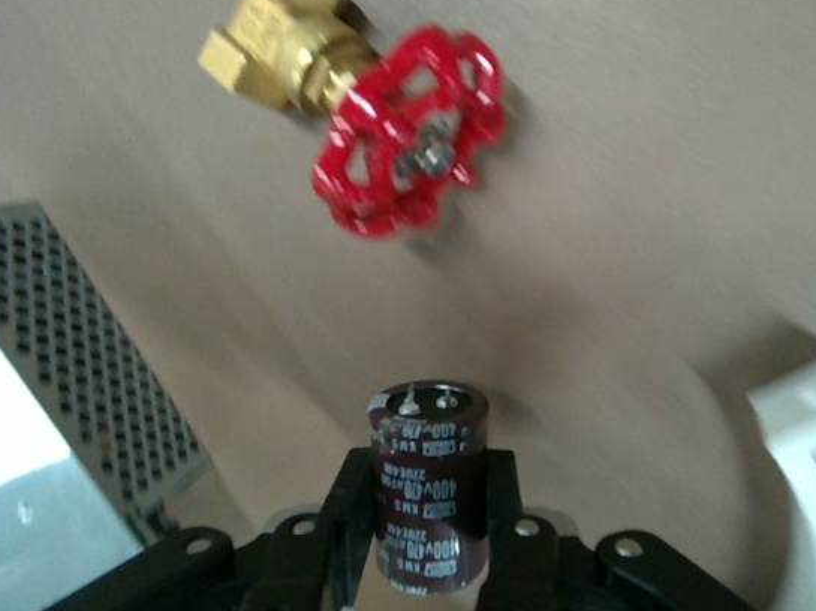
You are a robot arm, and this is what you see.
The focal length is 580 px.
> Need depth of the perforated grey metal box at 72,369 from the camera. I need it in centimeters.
Looks like 17.6 cm.
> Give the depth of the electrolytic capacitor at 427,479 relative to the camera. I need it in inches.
5.3 in or so.
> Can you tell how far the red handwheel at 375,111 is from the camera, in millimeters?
I'd say 109 mm.
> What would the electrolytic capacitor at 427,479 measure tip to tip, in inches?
Roughly 2.0 in.
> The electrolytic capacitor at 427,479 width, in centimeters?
Around 2.6 cm, I'd say.
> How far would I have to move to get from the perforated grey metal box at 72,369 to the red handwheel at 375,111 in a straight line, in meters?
roughly 0.137 m
